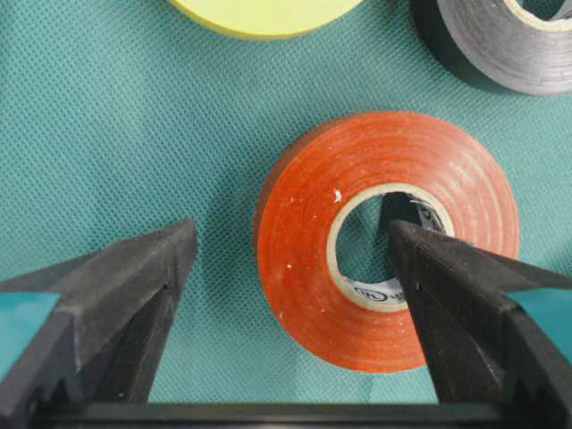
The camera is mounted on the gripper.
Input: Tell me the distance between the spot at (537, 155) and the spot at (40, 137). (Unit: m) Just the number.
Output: 0.148
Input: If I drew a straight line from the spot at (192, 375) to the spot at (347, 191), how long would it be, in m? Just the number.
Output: 0.075
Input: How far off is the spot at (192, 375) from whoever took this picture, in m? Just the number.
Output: 0.175
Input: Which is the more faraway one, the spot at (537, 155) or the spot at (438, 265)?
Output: spot at (537, 155)
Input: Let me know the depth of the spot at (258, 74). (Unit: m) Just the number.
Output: 0.162
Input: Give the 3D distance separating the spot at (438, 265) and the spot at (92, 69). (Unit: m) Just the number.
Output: 0.104
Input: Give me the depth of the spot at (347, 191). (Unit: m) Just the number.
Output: 0.153
